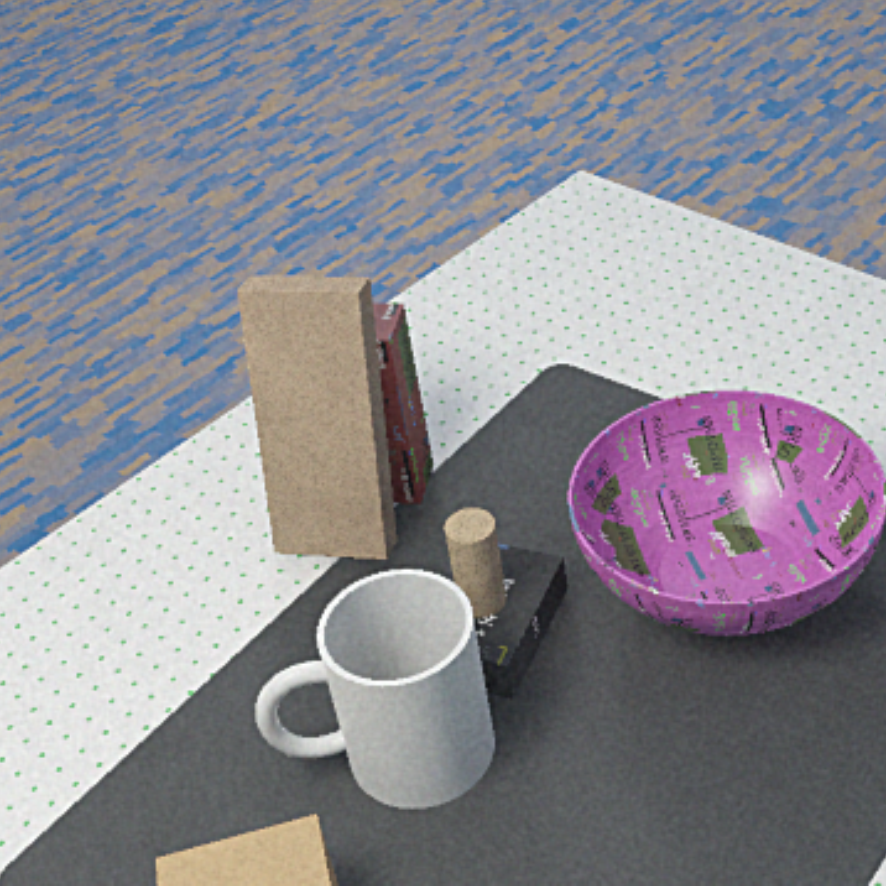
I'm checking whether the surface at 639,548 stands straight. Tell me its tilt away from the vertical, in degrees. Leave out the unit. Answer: 53
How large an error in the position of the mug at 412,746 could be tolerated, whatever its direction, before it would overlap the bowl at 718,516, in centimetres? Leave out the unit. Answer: 7
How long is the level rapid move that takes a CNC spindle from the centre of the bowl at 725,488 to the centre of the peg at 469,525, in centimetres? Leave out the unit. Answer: 13
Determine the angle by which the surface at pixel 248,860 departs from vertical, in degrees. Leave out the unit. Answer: 90
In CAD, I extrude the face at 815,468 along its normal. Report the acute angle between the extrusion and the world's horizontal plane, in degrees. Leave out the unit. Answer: 35
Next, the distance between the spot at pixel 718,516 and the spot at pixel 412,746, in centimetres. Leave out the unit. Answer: 24
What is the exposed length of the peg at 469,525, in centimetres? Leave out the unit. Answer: 5
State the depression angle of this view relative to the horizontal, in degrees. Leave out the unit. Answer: 40
